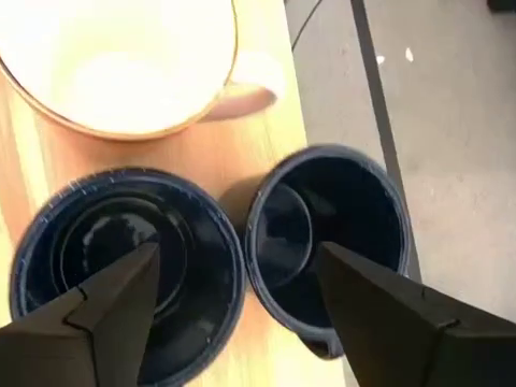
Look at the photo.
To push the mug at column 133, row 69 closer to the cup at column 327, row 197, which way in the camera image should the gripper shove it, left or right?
right
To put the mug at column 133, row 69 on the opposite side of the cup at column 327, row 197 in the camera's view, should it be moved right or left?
right
